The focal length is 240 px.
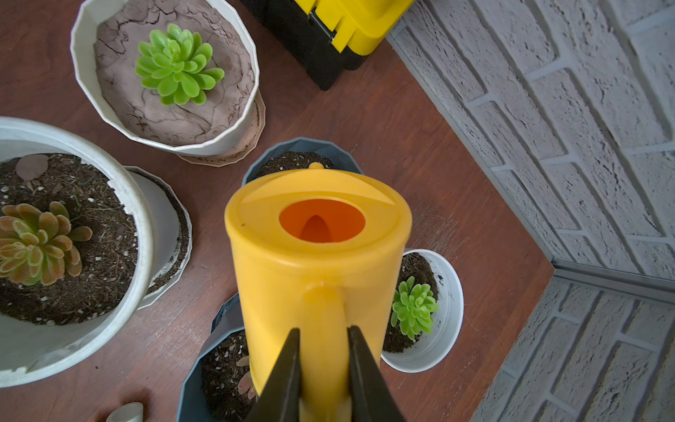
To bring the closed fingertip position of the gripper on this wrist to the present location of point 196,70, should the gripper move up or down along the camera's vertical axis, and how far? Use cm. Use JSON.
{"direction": "up", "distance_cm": 16.1}

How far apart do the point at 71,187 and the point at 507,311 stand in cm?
68.3

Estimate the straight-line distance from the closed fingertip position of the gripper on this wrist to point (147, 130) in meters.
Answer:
0.225

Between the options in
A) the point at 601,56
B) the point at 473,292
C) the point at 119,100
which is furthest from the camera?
the point at 473,292

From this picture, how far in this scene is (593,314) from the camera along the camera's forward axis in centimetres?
45.3

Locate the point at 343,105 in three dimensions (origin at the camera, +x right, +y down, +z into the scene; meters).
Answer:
(0.028, -0.150, 0.375)

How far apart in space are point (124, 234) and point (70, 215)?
4.2 cm

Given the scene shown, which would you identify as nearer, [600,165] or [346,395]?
[346,395]

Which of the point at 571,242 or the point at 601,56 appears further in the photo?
the point at 571,242

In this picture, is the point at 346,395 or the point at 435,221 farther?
the point at 435,221

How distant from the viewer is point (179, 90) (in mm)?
207

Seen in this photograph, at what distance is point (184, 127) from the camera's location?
0.720 ft

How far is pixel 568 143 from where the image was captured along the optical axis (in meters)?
0.358

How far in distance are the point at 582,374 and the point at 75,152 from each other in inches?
29.28

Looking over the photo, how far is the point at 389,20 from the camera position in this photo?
0.227 metres

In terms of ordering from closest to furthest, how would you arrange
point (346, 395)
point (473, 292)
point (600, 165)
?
point (346, 395), point (600, 165), point (473, 292)

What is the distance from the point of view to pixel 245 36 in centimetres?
21.9

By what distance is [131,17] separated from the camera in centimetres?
21.0

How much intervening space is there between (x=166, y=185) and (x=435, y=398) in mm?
549

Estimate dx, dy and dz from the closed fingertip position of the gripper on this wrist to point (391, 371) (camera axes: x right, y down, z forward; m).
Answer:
(0.112, 0.213, 0.311)

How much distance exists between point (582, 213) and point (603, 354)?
229mm

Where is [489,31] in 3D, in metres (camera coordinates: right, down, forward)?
(0.231, -0.230, 0.332)

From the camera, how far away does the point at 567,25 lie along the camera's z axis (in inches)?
10.83

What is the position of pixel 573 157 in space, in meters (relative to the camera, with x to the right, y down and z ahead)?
(0.383, -0.072, 0.364)

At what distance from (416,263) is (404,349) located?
0.101 meters

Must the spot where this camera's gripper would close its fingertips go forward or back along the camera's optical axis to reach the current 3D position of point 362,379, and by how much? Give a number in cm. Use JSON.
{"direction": "back", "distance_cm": 4.0}

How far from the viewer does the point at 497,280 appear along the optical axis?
18.53 inches
